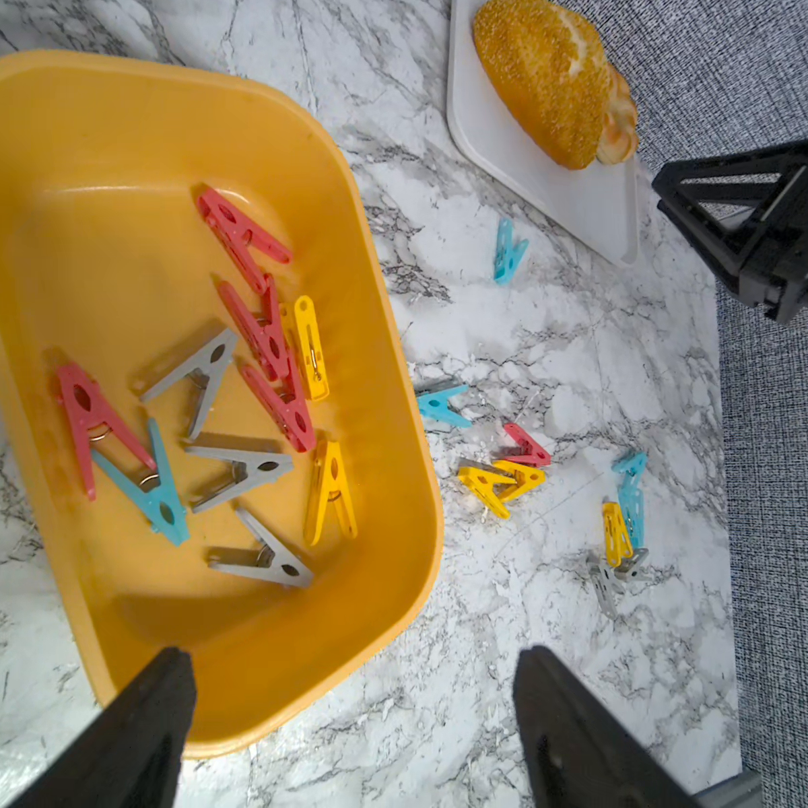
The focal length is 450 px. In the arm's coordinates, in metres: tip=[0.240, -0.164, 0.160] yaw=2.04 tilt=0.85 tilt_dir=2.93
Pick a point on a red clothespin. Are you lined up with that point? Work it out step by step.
Red clothespin: pixel (87, 408)
Spot straight below the gripper: (165, 567)
Error right in the picture ≈ -0.037 m
Error up in the picture ≈ 0.066 m
Picture right, in the arm's axes = (cos(yaw), sin(yaw)) = (cos(2.04), sin(2.04)) = (-0.452, 0.892)
Picture up, in the arm's axes = (-sin(yaw), cos(yaw)) = (-0.892, -0.452)
Move = error right × picture right + error up × picture up = -0.037 × (-0.452, 0.892) + 0.066 × (-0.892, -0.452) = (-0.042, -0.063) m
Target = tip + move = (0.240, -0.164) + (-0.042, -0.063) = (0.198, -0.227) m
Distance to move = √((-0.042)² + (-0.063)²) = 0.076 m
Lined up (within 0.02 m)? 0.076 ≥ 0.02, so no
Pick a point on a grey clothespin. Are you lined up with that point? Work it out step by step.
Grey clothespin: pixel (205, 365)
Spot straight below the gripper: (165, 567)
Error right in the picture ≈ 0.011 m
Error up in the picture ≈ 0.090 m
Picture right, in the arm's axes = (cos(yaw), sin(yaw)) = (cos(2.04), sin(2.04)) = (-0.452, 0.892)
Picture up, in the arm's axes = (-sin(yaw), cos(yaw)) = (-0.892, -0.452)
Move = error right × picture right + error up × picture up = 0.011 × (-0.452, 0.892) + 0.090 × (-0.892, -0.452) = (-0.085, -0.031) m
Target = tip + move = (0.240, -0.164) + (-0.085, -0.031) = (0.155, -0.195) m
Distance to move = √((-0.085)² + (-0.031)²) = 0.090 m
Lined up (within 0.02 m)? 0.090 ≥ 0.02, so no
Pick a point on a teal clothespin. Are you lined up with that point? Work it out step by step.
Teal clothespin: pixel (159, 506)
Spot straight below the gripper: (165, 567)
Error right in the picture ≈ -0.006 m
Error up in the picture ≈ 0.026 m
Picture right, in the arm's axes = (cos(yaw), sin(yaw)) = (cos(2.04), sin(2.04)) = (-0.452, 0.892)
Picture up, in the arm's axes = (-sin(yaw), cos(yaw)) = (-0.892, -0.452)
Move = error right × picture right + error up × picture up = -0.006 × (-0.452, 0.892) + 0.026 × (-0.892, -0.452) = (-0.020, -0.017) m
Target = tip + move = (0.240, -0.164) + (-0.020, -0.017) = (0.220, -0.181) m
Distance to move = √((-0.020)² + (-0.017)²) = 0.026 m
Lined up (within 0.02 m)? 0.026 ≥ 0.02, so no
